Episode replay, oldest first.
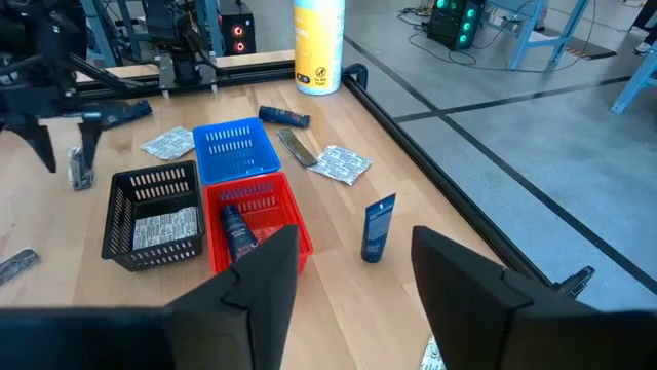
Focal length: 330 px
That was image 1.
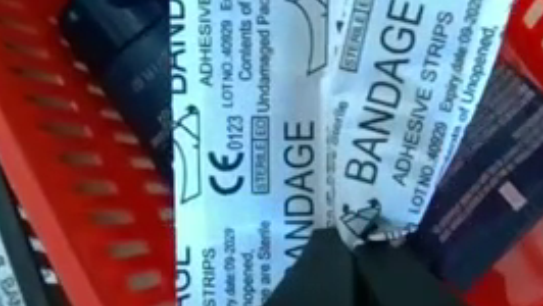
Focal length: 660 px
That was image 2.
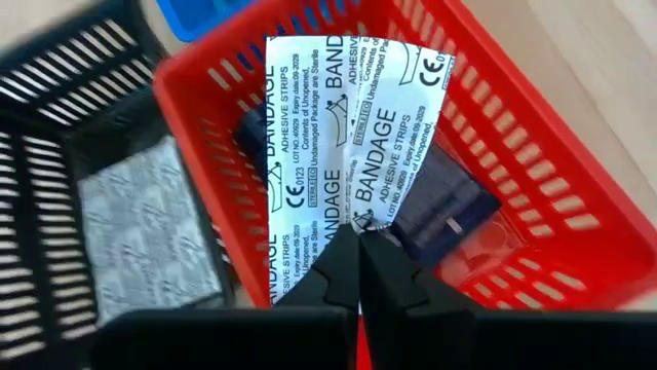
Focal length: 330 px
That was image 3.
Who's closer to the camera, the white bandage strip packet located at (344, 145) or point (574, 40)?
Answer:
The white bandage strip packet located at (344, 145).
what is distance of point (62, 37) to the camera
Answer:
0.5 feet.
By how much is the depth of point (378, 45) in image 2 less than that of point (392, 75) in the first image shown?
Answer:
9.3 feet.
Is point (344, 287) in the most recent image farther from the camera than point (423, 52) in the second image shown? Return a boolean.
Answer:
False
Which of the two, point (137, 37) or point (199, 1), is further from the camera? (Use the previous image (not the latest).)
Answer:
Point (137, 37).
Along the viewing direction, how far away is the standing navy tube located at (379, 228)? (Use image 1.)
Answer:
1.3 feet.
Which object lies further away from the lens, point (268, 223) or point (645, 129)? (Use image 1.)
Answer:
Point (645, 129).
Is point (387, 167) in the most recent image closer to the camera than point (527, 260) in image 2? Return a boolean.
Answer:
True
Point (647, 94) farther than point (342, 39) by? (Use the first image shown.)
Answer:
6.9 feet.
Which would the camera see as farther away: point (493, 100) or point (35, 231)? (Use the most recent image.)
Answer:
Point (35, 231).
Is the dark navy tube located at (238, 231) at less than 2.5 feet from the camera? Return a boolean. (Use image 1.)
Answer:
True
